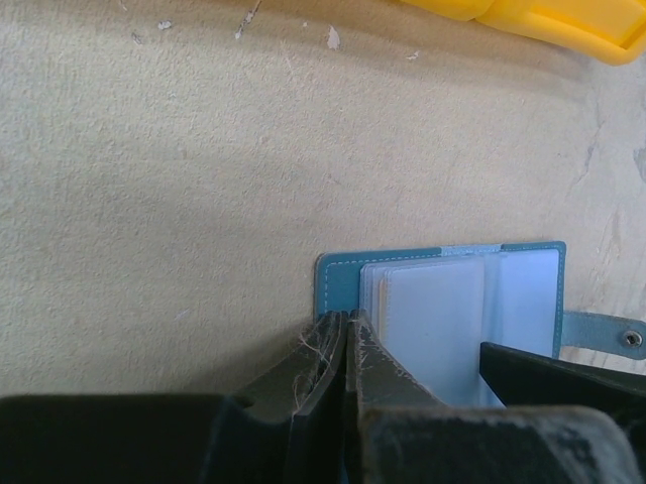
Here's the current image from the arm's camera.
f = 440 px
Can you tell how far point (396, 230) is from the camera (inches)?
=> about 6.6in
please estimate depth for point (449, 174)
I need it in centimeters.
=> about 18.0cm
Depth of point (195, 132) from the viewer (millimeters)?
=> about 124mm
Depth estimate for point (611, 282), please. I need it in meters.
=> about 0.278m
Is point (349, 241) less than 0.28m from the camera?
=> yes
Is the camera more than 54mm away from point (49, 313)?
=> yes
